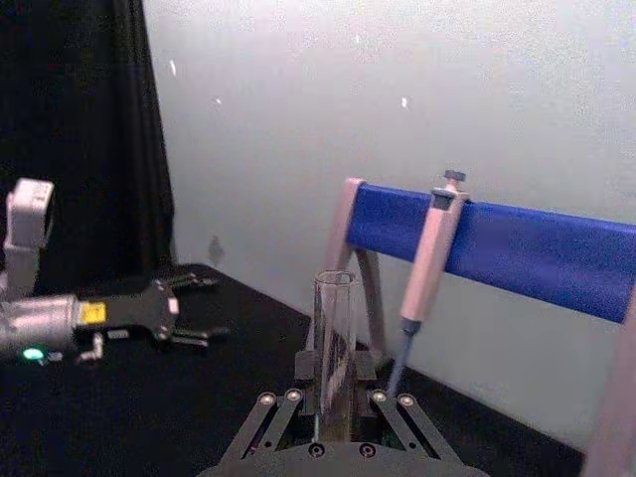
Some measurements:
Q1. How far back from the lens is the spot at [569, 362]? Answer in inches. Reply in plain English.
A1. Somewhere near 16.5 in.

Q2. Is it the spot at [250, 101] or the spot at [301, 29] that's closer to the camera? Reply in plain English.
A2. Looks like the spot at [301, 29].

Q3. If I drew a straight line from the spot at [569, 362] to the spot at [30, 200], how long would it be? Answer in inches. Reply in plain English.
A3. My estimate is 21.0 in.

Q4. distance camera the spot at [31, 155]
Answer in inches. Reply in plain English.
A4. About 33.1 in.

